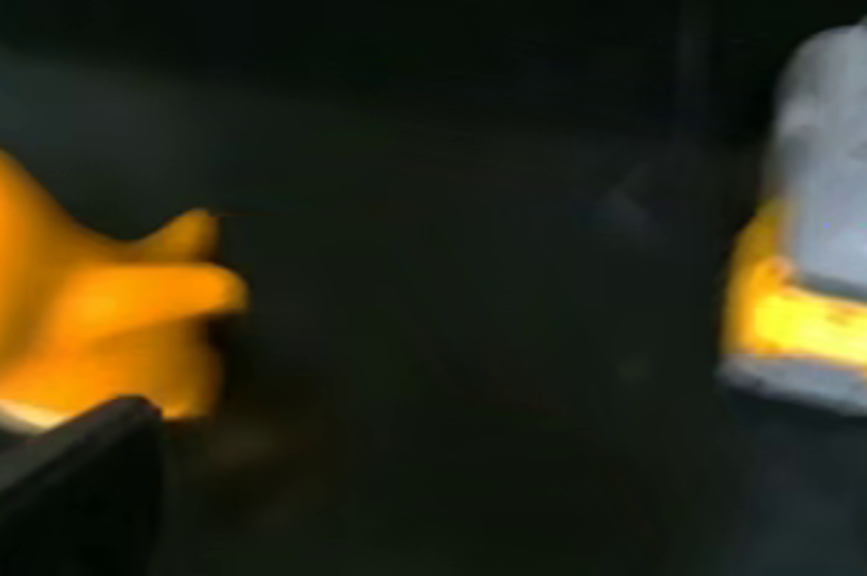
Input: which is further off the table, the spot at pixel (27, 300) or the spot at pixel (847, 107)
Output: The spot at pixel (27, 300)
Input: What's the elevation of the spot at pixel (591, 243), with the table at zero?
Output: 0.00 metres
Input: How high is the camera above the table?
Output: 0.30 metres
